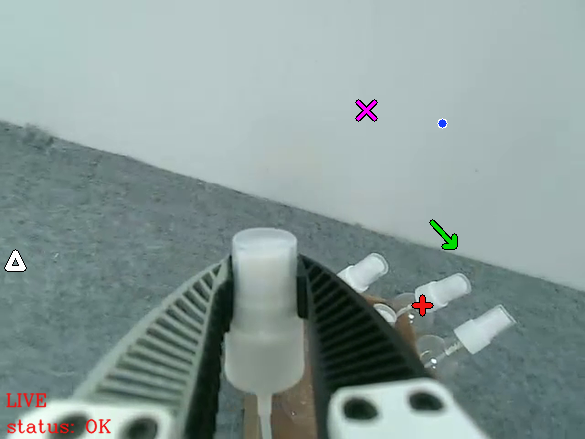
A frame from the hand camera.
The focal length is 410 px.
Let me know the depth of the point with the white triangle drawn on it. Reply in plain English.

Looking through the camera, the point with the white triangle drawn on it is about 352 mm away.

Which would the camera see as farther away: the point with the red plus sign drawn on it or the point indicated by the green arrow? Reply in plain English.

Of the two, the point with the red plus sign drawn on it and the point indicated by the green arrow, the farther is the point indicated by the green arrow.

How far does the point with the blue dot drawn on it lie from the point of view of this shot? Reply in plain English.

The z-distance from the camera to the point with the blue dot drawn on it is 445 mm.

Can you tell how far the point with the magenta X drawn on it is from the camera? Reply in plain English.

The distance between the lens and the point with the magenta X drawn on it is 434 mm.

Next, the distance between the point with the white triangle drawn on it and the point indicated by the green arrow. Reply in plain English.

The point with the white triangle drawn on it and the point indicated by the green arrow sit about 509 mm from each other.

